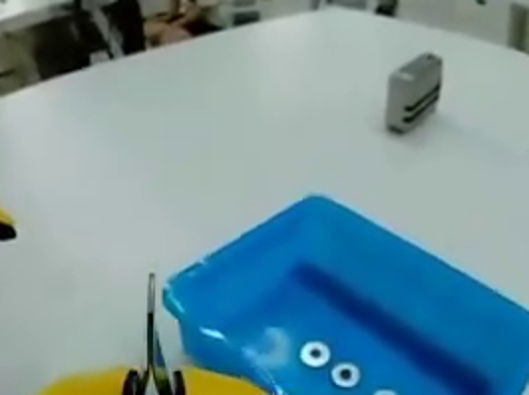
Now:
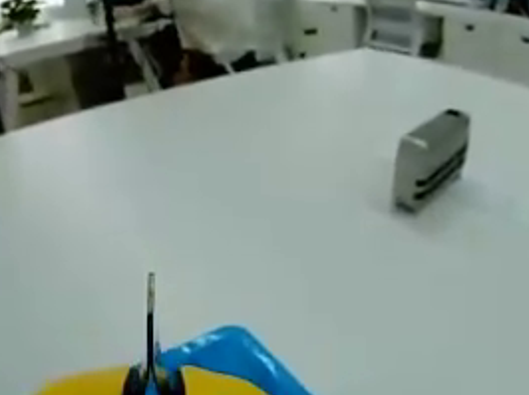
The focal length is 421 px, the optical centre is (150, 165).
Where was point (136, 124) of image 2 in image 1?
[140, 76]
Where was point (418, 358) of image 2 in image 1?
[434, 230]
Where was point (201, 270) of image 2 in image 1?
[248, 182]
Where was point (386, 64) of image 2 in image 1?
[355, 21]
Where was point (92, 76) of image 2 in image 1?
[54, 47]
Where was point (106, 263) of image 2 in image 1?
[162, 184]
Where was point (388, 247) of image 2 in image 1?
[390, 158]
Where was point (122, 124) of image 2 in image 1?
[126, 77]
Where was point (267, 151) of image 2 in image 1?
[270, 93]
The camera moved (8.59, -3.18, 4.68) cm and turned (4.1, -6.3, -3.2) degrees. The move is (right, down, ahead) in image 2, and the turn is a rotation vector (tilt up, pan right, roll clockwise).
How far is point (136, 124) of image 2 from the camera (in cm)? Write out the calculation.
In image 1: (140, 76)
Lens distortion: small
Corrected for the turn = (140, 76) rotated by (-4.1, 6.3, 3.2) degrees = (190, 108)
Shift in x = 190 - 136 = 54 px
Pixels from centre = 190 - 150 = 40 px
Depth = (focal length · move right - pixels from centre · move ahead) / shift = (421 · 8.59 - 40 · 4.68) / 54 = (3616.39 - 187.2) / 54 = 3429.19 / 54 = 63.5 cm
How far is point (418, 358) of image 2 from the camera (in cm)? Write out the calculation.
In image 1: (434, 230)
Lens distortion: too large to triangulate
Depth by eye ≈ 19.0 cm
